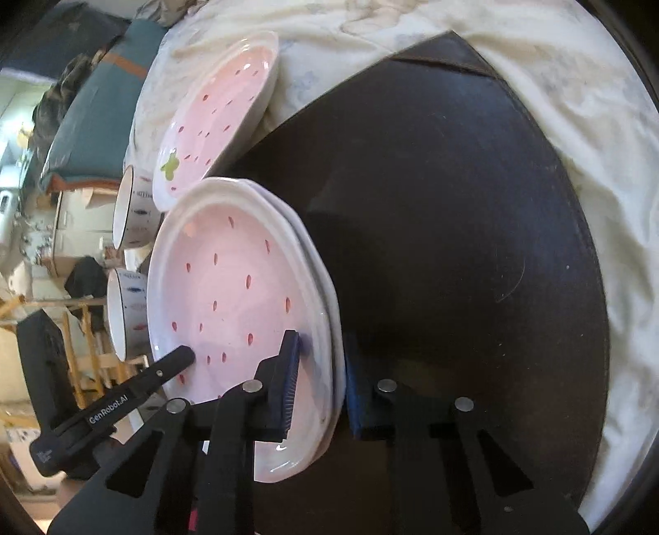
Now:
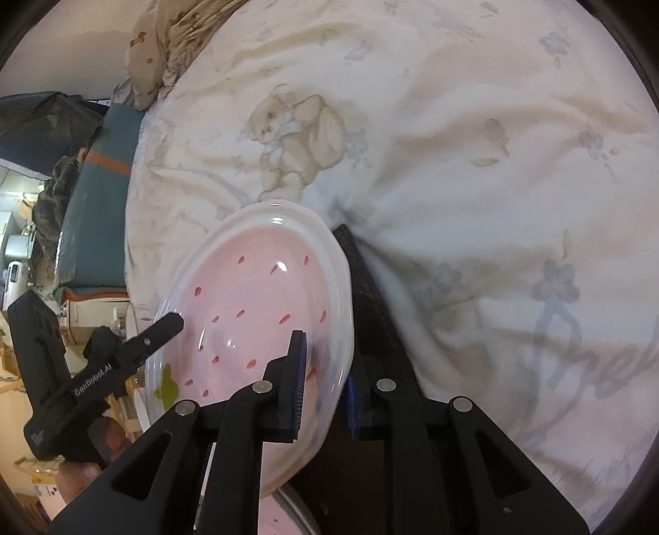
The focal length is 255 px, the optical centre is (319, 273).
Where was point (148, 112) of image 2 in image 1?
[173, 28]
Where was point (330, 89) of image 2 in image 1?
out of view
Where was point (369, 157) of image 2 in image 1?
out of view
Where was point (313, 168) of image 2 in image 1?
[413, 3]
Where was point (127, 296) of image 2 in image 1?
[120, 190]
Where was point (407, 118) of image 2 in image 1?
out of view
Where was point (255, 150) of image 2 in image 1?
out of view
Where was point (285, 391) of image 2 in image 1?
on the gripper
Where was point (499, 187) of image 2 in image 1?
out of view
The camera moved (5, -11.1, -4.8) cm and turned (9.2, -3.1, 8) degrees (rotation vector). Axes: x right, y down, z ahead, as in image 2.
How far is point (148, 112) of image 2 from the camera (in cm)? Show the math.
Match in image 1: (173, 28)
Lens distortion: too large to triangulate
Estimated depth ~ 72.3 cm
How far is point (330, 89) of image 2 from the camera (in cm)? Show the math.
Match in image 1: out of view, so can't triangulate
Estimated depth ~ 13.4 cm
